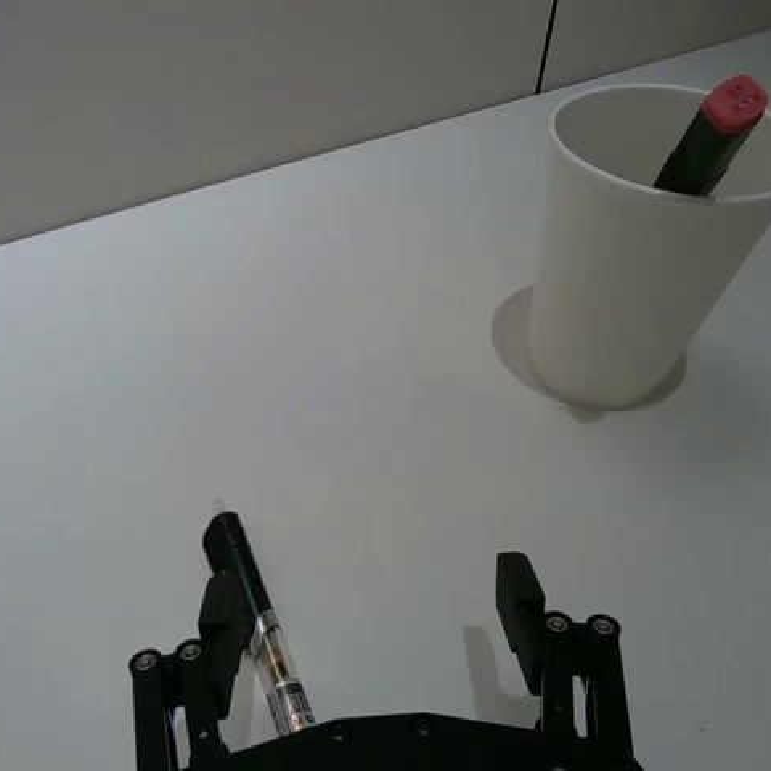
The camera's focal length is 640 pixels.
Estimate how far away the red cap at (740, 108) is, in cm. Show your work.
Actual span ≈ 1.4 cm
Edges: (717, 85), (754, 123)
Apparent span = √((754 - 717)² + (123 - 85)²) = 53 px
Distance from the camera = focal length × actual span / apparent span = 640 × 1.4 / 53 = 16.9 cm
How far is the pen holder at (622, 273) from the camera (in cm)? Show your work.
Actual span ≈ 8.0 cm
Edges: (549, 170), (722, 294)
Apparent span = √((722 - 549)² + (294 - 170)²) = 213 px
Distance from the camera = focal length × actual span / apparent span = 640 × 8.0 / 213 = 24.0 cm
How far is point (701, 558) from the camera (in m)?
0.232
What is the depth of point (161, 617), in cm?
21.7
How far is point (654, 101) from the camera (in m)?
0.254
